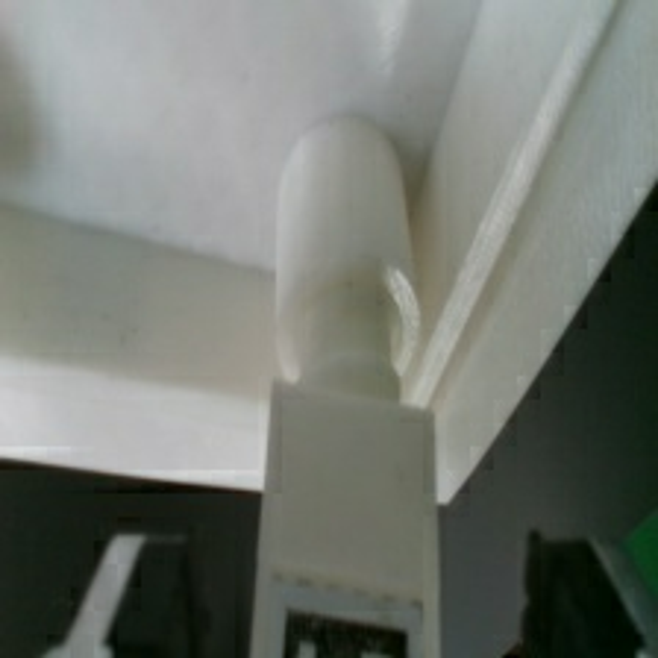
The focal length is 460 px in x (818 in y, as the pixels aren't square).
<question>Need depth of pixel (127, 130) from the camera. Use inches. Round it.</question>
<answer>About 4 in.</answer>
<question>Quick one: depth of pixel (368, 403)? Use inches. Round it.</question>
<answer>About 3 in.</answer>
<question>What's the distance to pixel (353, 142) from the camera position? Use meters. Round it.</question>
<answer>About 0.11 m.</answer>
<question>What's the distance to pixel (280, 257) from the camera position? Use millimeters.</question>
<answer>About 109 mm.</answer>
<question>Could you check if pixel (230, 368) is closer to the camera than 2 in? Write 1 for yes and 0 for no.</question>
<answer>0</answer>
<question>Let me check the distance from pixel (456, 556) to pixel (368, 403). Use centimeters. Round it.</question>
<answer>About 17 cm.</answer>
